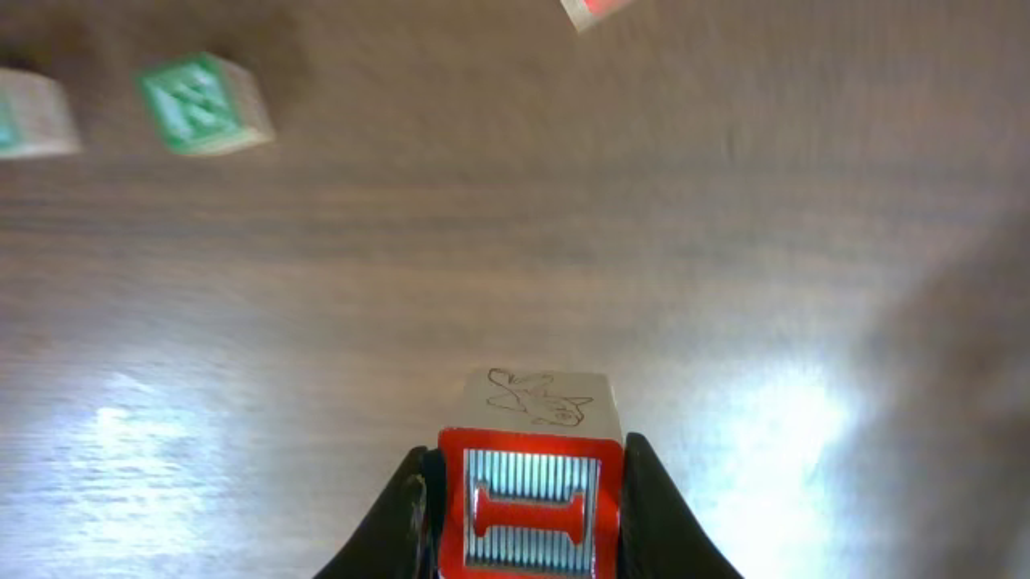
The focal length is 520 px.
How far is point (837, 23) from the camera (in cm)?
23.6
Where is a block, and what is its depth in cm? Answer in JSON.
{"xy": [201, 94], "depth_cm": 20.2}
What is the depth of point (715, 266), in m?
0.263
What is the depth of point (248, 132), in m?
0.214
